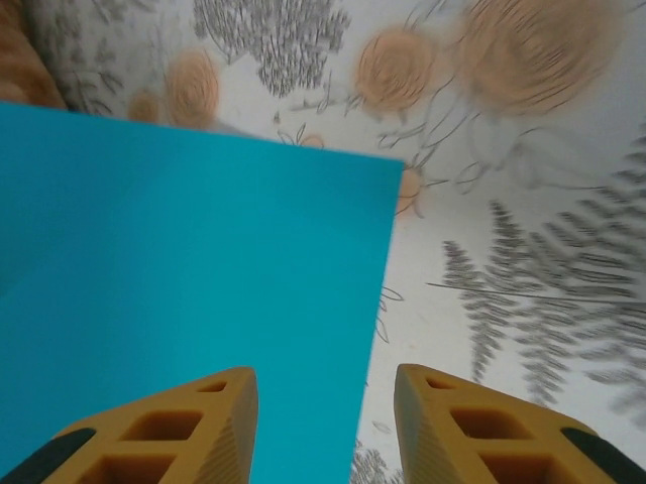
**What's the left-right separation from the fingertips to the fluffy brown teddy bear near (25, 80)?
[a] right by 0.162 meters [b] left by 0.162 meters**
b

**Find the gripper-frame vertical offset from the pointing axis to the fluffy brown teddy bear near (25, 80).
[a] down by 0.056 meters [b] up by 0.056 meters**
b

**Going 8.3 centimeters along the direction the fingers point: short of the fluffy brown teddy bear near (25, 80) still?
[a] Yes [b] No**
a

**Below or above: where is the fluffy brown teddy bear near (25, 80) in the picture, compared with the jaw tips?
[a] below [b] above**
b

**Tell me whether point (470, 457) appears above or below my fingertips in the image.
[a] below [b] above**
a

